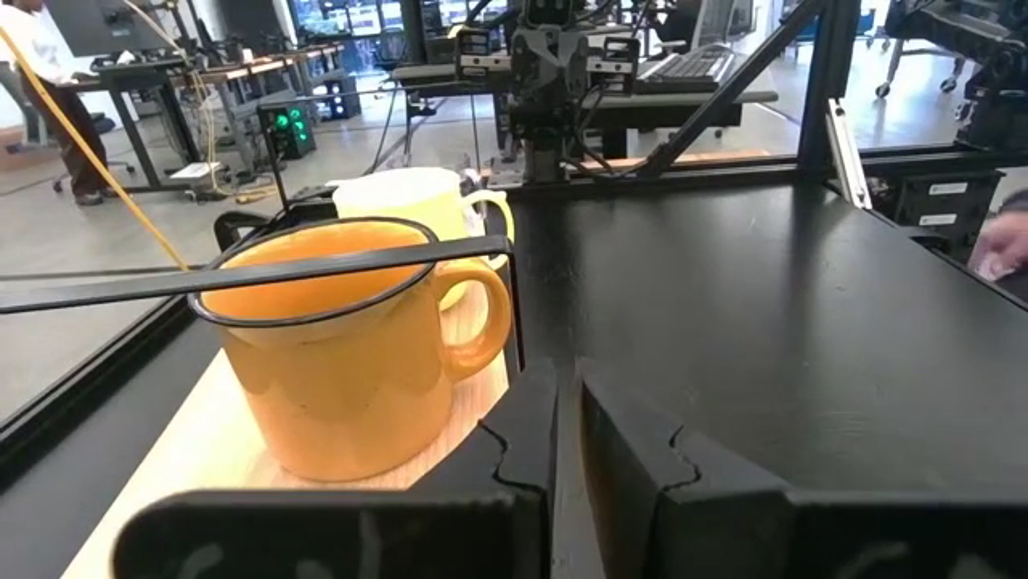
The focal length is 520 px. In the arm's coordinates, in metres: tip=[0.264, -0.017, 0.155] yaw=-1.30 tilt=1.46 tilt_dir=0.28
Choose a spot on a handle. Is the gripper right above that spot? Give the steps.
Handle: at (469, 356)
Going straight down, the gripper lands: below the image
Error right in the image ≈ -0.044 m
Error up in the image ≈ 0.151 m
Image right, in the arm's axes = (cos(yaw), sin(yaw)) = (cos(-1.30), sin(-1.30)) = (0.267, -0.964)
Image up, in the arm's axes = (-sin(yaw), cos(yaw)) = (0.964, 0.267)
Move = error right · image right + error up · image up = -0.044 · (0.267, -0.964) + 0.151 · (0.964, 0.267) = (0.134, 0.083) m
Goal = tip + move = (0.264, -0.017) + (0.134, 0.083) = (0.398, 0.066) m
Length of the move = √(0.134² + 0.083²) = 0.158 m
Lined up (within 0.02 m)? 0.158 ≥ 0.02, so no
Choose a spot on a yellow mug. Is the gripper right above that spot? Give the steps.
Yellow mug: at (347, 369)
Going straight down, the gripper lands: below the image
Error right in the image ≈ -0.087 m
Error up in the image ≈ 0.094 m
Image right, in the arm's axes = (cos(yaw), sin(yaw)) = (cos(-1.30), sin(-1.30)) = (0.267, -0.964)
Image up, in the arm's axes = (-sin(yaw), cos(yaw)) = (0.964, 0.267)
Move = error right · image right + error up · image up = -0.087 · (0.267, -0.964) + 0.094 · (0.964, 0.267) = (0.067, 0.109) m
Goal = tip + move = (0.264, -0.017) + (0.067, 0.109) = (0.331, 0.092) m
Length of the move = √(0.067² + 0.109²) = 0.128 m
Lined up (within 0.02 m)? 0.128 ≥ 0.02, so no
